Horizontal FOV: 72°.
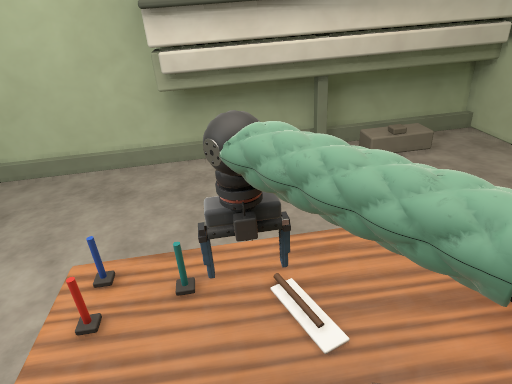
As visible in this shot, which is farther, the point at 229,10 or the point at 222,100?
the point at 222,100

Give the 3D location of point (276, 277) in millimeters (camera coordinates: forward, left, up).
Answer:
(808, -47, -197)

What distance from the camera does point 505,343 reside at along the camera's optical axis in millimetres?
639

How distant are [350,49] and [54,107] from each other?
262.5cm

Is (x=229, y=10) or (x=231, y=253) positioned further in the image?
(x=229, y=10)

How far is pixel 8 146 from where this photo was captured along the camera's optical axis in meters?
3.224

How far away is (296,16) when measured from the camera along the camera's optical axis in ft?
9.062

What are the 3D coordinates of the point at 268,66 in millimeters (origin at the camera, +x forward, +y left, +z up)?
(2963, -106, 1061)

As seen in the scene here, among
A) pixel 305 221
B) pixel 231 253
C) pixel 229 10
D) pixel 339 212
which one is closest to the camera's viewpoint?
pixel 339 212

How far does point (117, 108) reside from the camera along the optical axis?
126.37 inches

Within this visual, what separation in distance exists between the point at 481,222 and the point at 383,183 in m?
0.078

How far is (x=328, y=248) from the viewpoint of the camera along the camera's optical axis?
3.009 ft

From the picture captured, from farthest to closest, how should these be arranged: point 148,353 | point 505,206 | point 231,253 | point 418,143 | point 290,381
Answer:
point 418,143
point 231,253
point 148,353
point 290,381
point 505,206

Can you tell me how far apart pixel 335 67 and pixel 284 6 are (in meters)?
0.677

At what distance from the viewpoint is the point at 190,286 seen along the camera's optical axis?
0.805 metres

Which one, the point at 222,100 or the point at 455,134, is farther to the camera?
the point at 455,134

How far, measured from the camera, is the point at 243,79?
9.785ft

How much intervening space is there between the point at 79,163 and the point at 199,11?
1756mm

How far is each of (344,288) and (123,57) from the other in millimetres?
2950

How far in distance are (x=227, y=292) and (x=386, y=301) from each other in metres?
0.347

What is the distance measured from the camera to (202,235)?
524mm

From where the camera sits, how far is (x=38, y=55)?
2.924 metres

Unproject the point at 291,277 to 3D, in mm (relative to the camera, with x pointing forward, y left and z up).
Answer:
(830, -84, -203)
